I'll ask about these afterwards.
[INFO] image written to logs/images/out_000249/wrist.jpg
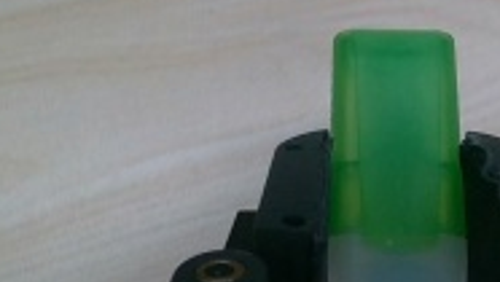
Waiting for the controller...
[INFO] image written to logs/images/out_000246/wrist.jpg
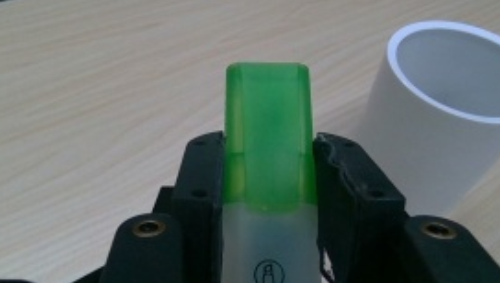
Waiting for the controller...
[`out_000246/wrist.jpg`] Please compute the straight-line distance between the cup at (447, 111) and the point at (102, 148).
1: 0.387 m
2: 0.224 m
2: 0.224 m

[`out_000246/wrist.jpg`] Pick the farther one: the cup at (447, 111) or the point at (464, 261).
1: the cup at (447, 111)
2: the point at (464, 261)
1: the cup at (447, 111)

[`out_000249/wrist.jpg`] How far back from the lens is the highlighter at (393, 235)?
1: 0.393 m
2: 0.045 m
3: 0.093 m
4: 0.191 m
3: 0.093 m

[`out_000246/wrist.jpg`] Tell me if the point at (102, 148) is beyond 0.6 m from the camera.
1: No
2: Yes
1: No

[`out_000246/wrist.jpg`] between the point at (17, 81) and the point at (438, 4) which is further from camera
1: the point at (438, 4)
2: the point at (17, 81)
1: the point at (438, 4)

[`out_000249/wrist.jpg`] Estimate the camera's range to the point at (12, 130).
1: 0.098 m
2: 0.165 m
2: 0.165 m

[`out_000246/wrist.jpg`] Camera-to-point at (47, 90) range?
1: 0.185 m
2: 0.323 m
2: 0.323 m

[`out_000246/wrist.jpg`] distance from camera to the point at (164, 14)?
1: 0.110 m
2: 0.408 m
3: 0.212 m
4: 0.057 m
2: 0.408 m

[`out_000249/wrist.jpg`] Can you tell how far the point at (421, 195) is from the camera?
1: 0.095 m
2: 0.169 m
1: 0.095 m

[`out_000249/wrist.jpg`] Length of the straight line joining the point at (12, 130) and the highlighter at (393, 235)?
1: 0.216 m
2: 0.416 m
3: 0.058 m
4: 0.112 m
4: 0.112 m

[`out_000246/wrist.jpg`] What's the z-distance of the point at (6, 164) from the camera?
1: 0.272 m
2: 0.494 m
1: 0.272 m

